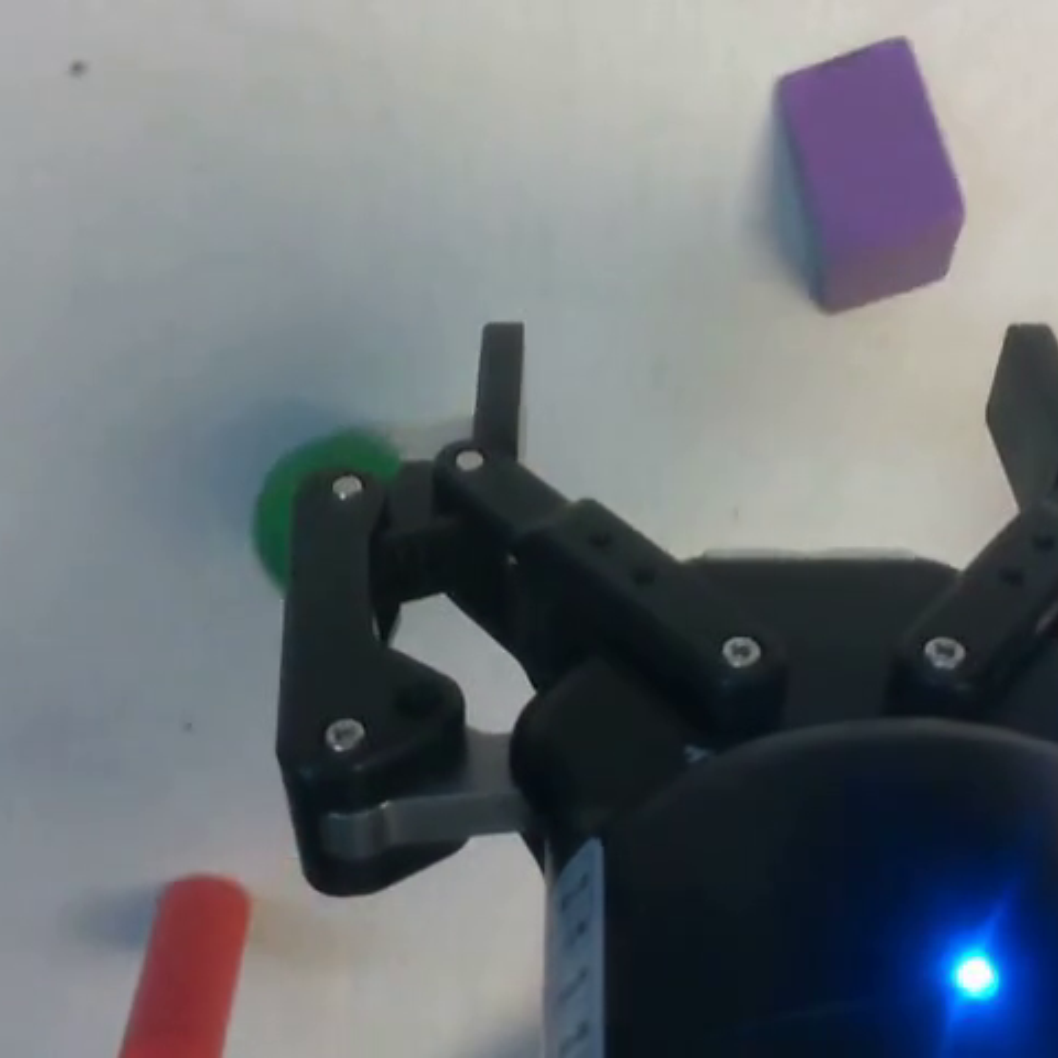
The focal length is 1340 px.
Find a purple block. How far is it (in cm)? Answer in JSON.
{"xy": [865, 168], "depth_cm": 27.6}
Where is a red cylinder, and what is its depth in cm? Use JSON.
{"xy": [181, 973], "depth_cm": 39.8}
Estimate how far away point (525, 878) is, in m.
0.435
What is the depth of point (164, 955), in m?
0.406
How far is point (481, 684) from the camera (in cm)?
38.6
